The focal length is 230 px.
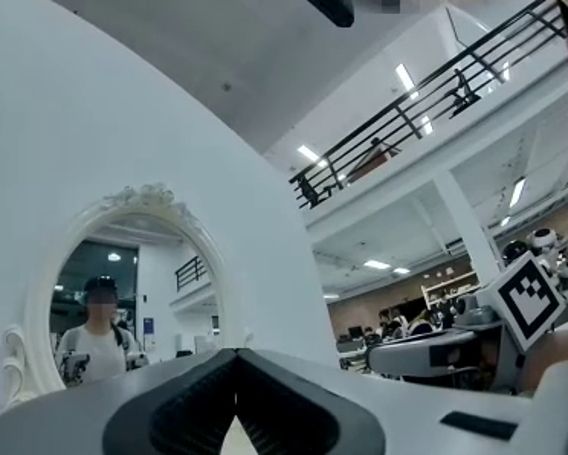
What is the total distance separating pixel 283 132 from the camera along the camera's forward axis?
484.0 cm

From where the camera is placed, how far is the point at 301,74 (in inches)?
151.79

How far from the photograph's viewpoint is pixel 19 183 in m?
0.33

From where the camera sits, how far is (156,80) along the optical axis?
0.96m

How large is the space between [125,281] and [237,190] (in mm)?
628

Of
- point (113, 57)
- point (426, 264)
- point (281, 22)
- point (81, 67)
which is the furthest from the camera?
point (426, 264)

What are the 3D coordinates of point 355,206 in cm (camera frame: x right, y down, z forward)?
(102.2, -29.4, 334.4)

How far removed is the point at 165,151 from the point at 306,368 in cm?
88.7

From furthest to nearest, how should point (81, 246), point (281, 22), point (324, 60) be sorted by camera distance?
point (324, 60)
point (281, 22)
point (81, 246)

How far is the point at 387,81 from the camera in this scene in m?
4.14

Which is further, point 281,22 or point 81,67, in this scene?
point 281,22

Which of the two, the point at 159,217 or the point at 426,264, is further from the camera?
the point at 426,264

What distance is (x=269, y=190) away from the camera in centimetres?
125.4

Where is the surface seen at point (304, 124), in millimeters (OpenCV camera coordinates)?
(484, -2163, 4713)

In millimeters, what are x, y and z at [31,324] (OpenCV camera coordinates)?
(-466, 189, 252)

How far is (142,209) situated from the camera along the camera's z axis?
0.57 meters

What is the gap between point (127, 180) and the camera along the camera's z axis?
587 mm

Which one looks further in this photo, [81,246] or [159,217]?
[159,217]

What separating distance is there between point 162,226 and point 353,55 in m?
4.63

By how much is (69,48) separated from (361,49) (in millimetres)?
4463

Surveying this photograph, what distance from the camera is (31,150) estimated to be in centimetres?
37.7

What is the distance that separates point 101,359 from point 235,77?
4.56 m

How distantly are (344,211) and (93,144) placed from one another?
3259 millimetres
